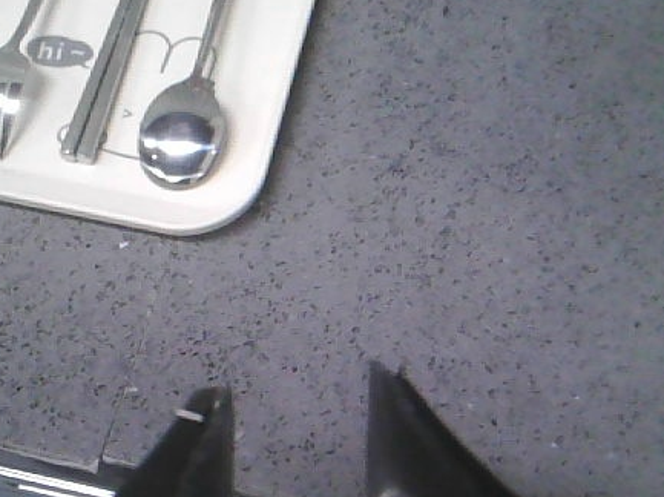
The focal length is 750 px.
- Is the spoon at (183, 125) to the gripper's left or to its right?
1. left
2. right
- 1
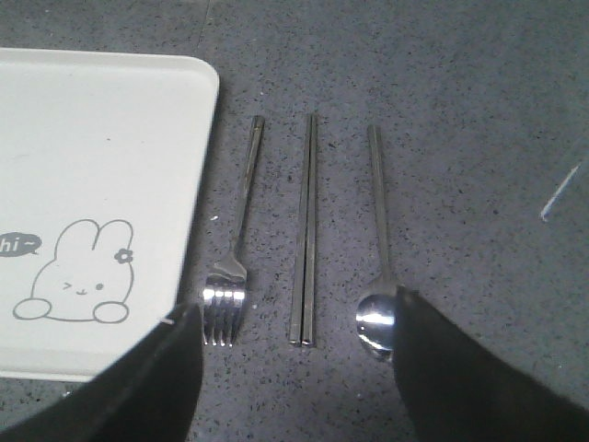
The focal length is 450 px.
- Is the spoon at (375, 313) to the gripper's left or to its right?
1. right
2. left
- 1
